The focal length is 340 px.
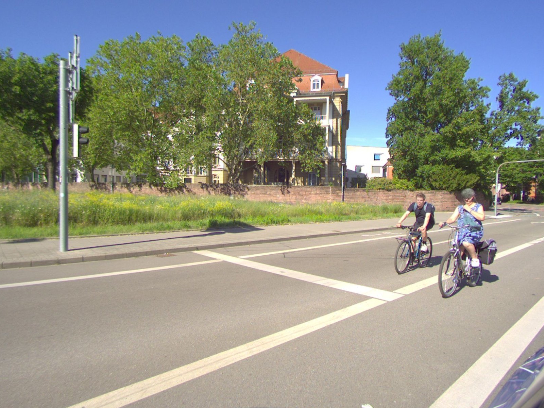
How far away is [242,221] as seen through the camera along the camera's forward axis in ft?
50.2

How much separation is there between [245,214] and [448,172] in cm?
2962

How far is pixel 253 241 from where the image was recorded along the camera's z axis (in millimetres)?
11434

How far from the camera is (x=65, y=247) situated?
27.4 ft

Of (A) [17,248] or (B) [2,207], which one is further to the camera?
(B) [2,207]

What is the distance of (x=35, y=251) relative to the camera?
26.6 ft

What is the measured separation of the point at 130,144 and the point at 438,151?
38.1 metres

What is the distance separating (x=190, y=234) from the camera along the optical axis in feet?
39.4

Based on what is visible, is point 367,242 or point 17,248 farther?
point 367,242

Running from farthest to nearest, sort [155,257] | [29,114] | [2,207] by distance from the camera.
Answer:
[29,114], [2,207], [155,257]

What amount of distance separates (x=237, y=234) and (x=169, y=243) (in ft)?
9.88

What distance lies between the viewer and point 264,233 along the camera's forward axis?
514 inches

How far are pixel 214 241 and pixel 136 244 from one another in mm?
2352

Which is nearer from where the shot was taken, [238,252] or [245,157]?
[238,252]

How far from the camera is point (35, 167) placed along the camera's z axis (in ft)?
182

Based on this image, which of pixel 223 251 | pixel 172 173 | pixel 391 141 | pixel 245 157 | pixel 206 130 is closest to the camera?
pixel 223 251

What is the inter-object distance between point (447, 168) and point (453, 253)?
36767 mm

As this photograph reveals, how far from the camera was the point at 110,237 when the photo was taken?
1051cm

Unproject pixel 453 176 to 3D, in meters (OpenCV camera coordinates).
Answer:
(20.27, -2.90, 38.50)

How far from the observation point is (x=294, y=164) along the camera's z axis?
152 ft

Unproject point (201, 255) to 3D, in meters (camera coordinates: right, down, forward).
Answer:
(-1.84, 1.30, 8.80)

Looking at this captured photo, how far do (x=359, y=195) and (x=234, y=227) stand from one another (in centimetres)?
2404

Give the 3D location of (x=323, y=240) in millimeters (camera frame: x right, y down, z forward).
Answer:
(1854, 1282, 12298)
